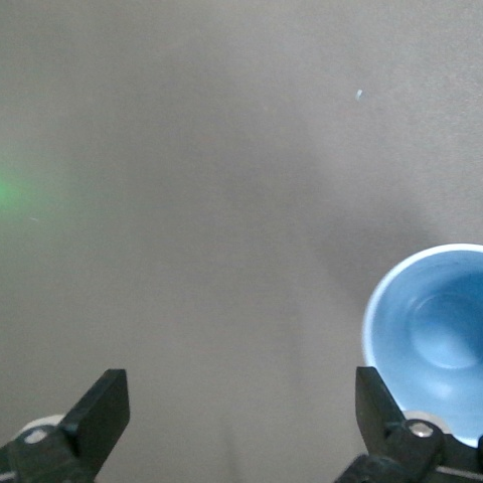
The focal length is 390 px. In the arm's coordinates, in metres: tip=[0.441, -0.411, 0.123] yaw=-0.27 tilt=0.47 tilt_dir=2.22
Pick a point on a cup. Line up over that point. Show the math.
Cup: pixel (471, 336)
Spot straight below the gripper: (318, 363)
Gap right in the image ~ 0.100 m
Gap up in the image ~ 0.018 m
Image right, in the arm's axes = (cos(yaw), sin(yaw)) = (cos(-0.27), sin(-0.27)) = (0.964, -0.267)
Image up, in the arm's axes = (-sin(yaw), cos(yaw)) = (0.267, 0.964)
Move = gap right * image right + gap up * image up = 0.100 * (0.964, -0.267) + 0.018 * (0.267, 0.964) = (0.101, -0.009) m
Goal = tip + move = (0.441, -0.411) + (0.101, -0.009) = (0.542, -0.420) m
Length of the move = sqrt(0.101**2 + (-0.009)**2) = 0.101 m
Already lined up (within 0.02 m)? 0.101 >= 0.02, so no
